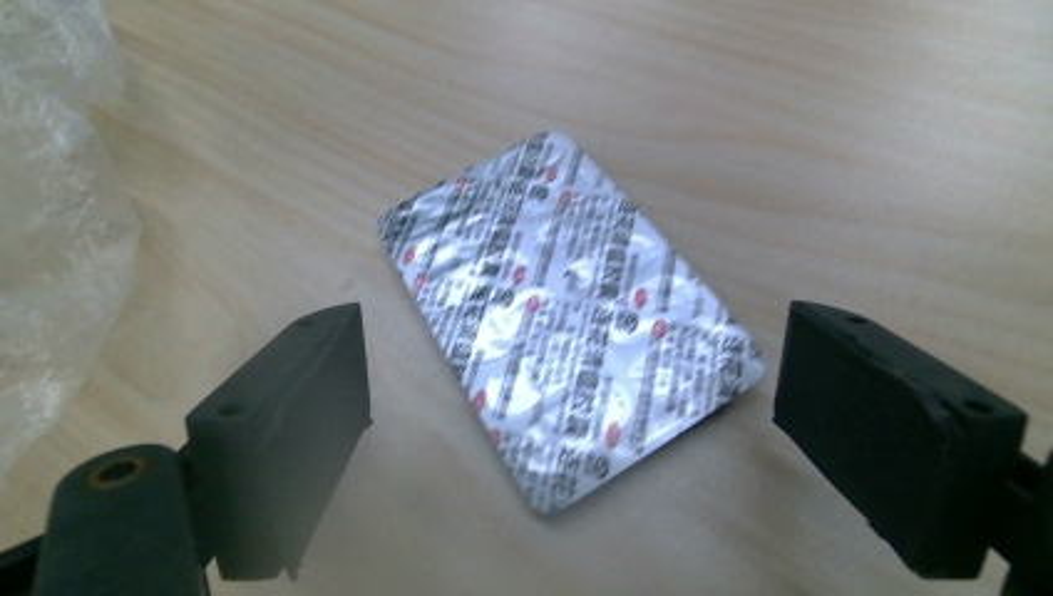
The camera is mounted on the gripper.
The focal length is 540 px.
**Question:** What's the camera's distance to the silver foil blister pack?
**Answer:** The z-distance from the camera to the silver foil blister pack is 12.2 centimetres.

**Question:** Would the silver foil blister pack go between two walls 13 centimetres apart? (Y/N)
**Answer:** Y

